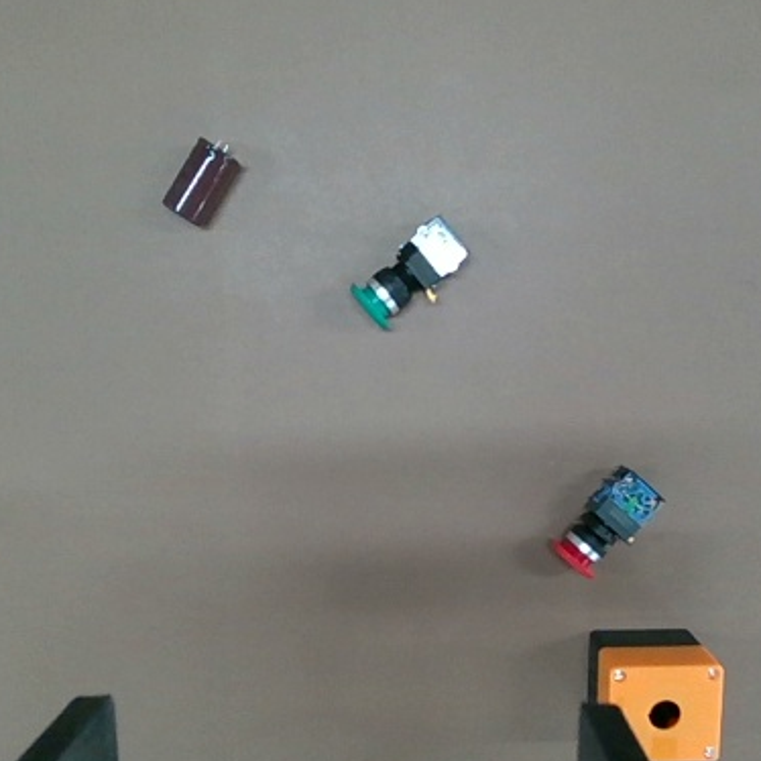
(1) Can you confirm the orange box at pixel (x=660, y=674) lies to the right of the end effector? (yes/no)
Solution: Yes
(2) Along the direction of approach, how far does the orange box lie ahead of the tips?
Solution: Roughly 13.6 inches ahead of the tips.
